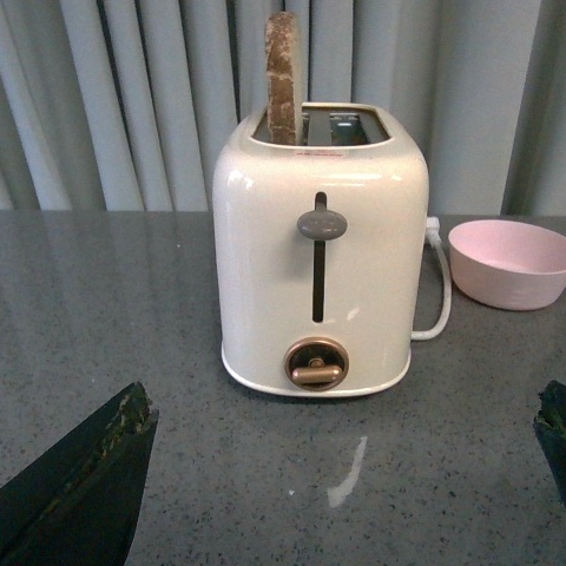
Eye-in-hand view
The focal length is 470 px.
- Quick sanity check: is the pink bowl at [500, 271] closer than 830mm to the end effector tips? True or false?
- True.
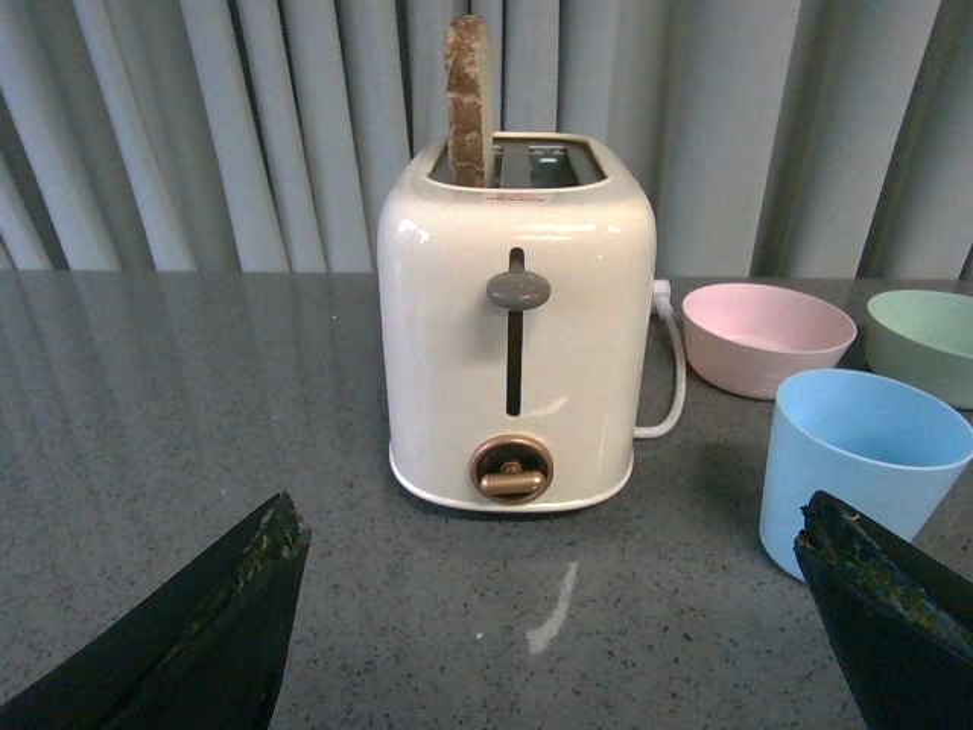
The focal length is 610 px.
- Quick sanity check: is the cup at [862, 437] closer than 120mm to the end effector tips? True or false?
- False.
